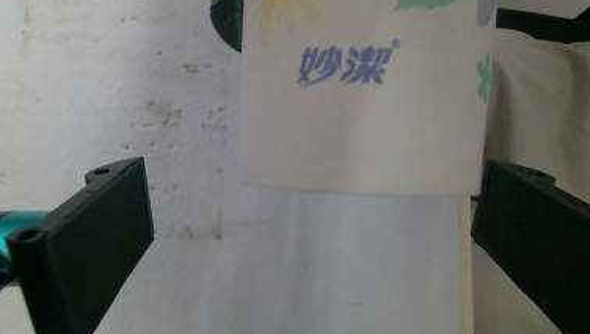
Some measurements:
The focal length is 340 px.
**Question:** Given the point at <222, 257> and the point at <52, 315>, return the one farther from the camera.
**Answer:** The more distant is the point at <222, 257>.

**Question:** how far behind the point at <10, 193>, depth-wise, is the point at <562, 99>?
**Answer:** About 0.166 meters.

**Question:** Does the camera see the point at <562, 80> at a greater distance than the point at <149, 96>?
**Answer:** Yes

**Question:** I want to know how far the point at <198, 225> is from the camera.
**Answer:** Estimated at 0.187 meters.

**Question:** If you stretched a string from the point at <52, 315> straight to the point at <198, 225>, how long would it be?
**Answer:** It comes to 0.129 meters.

